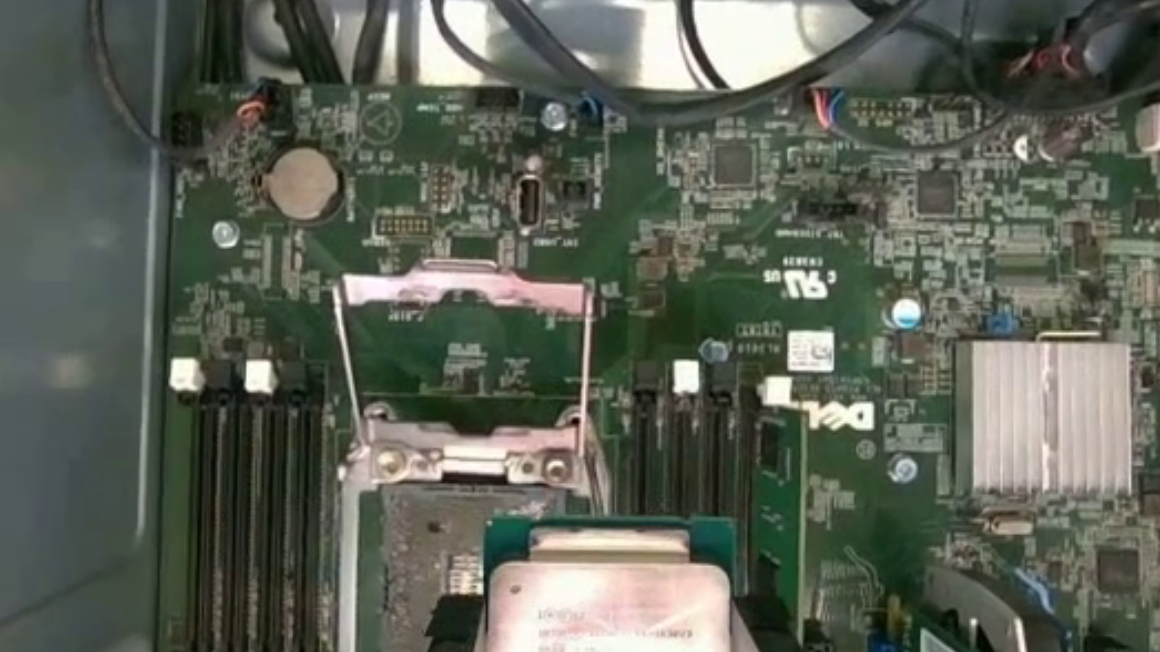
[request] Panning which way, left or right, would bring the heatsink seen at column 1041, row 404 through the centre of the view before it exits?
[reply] right
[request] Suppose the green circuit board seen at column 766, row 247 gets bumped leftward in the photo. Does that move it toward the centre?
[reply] yes
